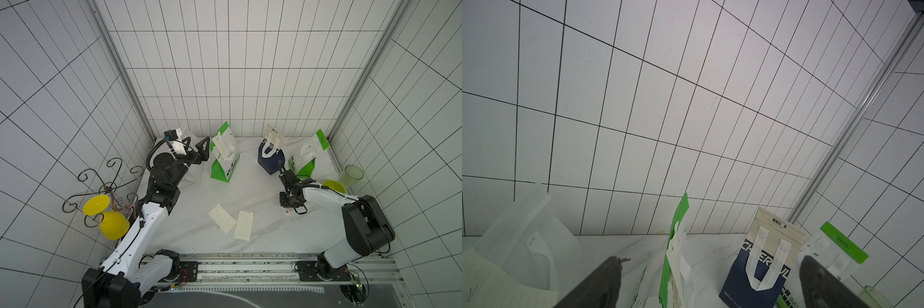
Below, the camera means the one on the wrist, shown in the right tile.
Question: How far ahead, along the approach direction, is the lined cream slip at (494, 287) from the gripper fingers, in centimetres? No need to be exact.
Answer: 5

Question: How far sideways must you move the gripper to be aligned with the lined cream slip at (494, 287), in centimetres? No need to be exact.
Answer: 21 left

